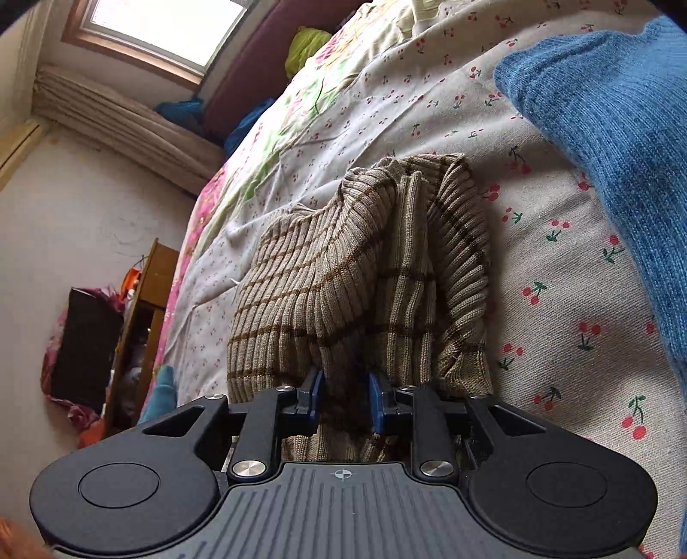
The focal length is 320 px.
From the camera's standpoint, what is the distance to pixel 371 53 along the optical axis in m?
0.378

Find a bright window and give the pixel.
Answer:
(168, 30)

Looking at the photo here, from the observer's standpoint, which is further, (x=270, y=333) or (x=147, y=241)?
(x=147, y=241)

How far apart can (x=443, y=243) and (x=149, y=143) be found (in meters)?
2.515

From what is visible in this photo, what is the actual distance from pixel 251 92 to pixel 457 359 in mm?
2194

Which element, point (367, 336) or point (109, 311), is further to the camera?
point (109, 311)

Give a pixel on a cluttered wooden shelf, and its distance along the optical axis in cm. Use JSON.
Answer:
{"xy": [142, 310], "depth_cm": 137.8}

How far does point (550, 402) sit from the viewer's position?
110mm

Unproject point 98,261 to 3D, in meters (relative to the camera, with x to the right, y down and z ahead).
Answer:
(-1.635, -0.234, 1.666)

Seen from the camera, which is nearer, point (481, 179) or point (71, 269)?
point (481, 179)

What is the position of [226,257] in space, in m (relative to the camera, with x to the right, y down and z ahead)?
(-0.218, -0.073, 0.567)

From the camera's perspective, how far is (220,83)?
176.2 cm

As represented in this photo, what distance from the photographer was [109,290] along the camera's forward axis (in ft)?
4.794

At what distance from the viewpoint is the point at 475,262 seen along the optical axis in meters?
0.154

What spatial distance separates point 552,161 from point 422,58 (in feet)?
0.727

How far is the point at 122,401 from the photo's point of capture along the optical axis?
1.151 meters

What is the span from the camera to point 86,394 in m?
1.244

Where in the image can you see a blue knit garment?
(609, 142)

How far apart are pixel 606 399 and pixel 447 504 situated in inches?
3.80

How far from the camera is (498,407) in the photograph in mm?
76
